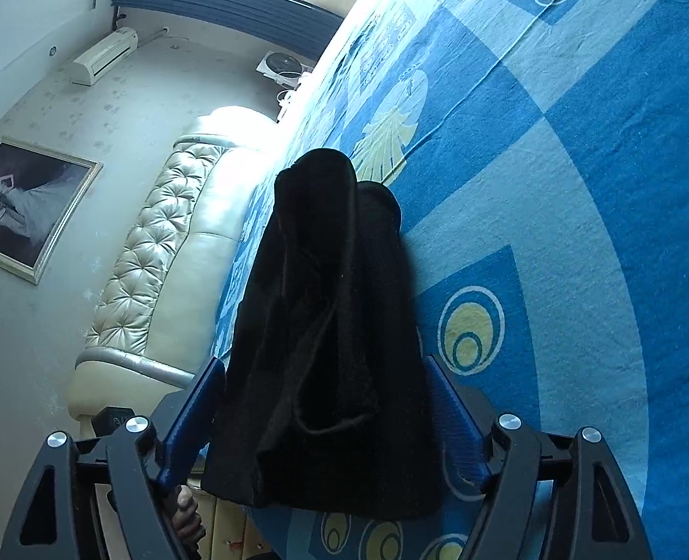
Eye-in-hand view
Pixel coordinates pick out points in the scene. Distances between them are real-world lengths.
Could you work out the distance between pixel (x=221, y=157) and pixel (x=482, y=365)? 172 cm.
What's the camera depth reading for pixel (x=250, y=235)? 107 cm.
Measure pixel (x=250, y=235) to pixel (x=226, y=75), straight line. 210 cm.
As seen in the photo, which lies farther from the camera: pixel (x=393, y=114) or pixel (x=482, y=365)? Pixel (x=393, y=114).
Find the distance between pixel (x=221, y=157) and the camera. 150 cm.
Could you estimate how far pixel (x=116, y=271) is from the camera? 111 cm.
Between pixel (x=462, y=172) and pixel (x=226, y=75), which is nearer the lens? Pixel (x=462, y=172).
